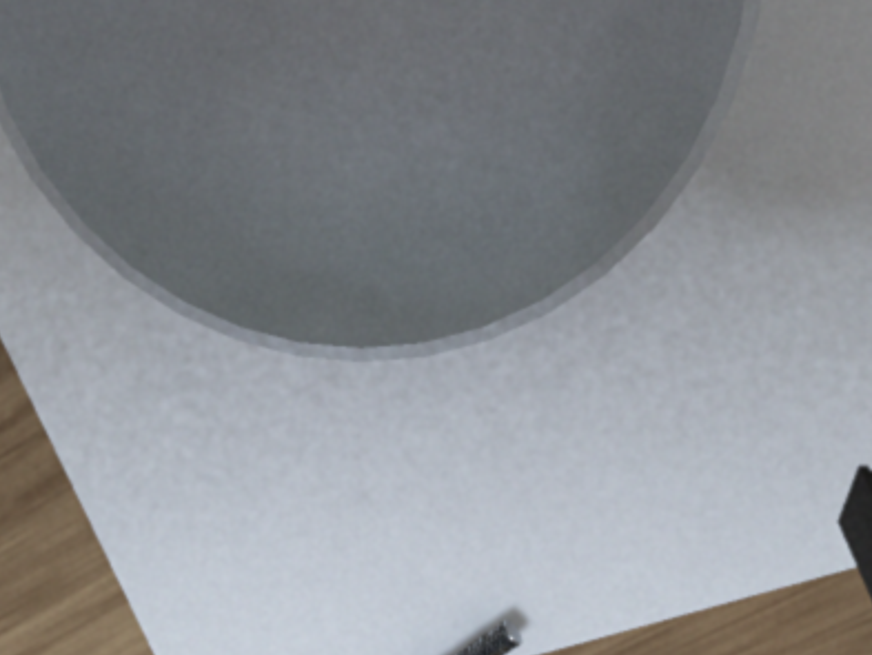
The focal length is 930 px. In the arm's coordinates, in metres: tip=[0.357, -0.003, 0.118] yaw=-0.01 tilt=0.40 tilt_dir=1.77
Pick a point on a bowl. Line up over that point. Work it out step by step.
Bowl: at (360, 54)
Spot straight below the gripper: (453, 282)
Error right in the image ≈ -0.025 m
Error up in the image ≈ 0.050 m
Image right, in the arm's axes = (cos(yaw), sin(yaw)) = (cos(-0.01), sin(-0.01)) = (1.000, -0.010)
Image up, in the arm's axes = (-sin(yaw), cos(yaw)) = (0.010, 1.000)
Move = error right × image right + error up × image up = -0.025 × (1.000, -0.010) + 0.050 × (0.010, 1.000) = (-0.025, 0.050) m
Target = tip + move = (0.357, -0.003) + (-0.025, 0.050) = (0.332, 0.047) m
Distance to move = √((-0.025)² + 0.050²) = 0.056 m
Already lined up (within 0.02 m)? 0.056 ≥ 0.02, so no
